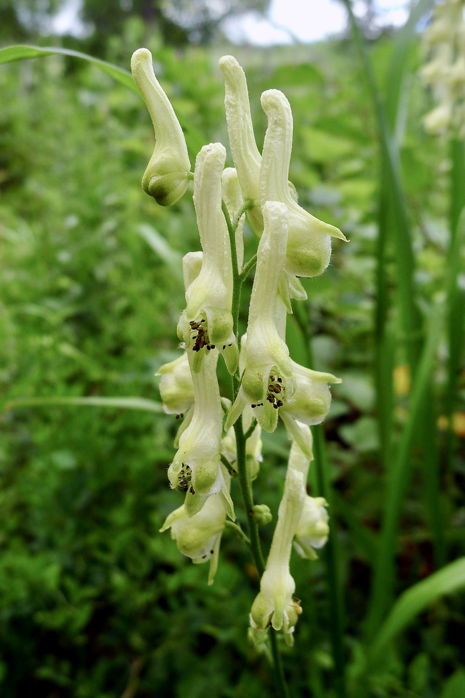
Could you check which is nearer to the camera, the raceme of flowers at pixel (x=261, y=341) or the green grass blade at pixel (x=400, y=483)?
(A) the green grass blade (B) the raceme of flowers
B

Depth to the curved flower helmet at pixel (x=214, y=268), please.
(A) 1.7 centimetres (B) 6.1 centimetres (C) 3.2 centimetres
B

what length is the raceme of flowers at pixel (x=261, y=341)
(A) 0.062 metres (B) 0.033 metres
A

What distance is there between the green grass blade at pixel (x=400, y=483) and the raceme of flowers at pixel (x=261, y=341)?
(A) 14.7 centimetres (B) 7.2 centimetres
B

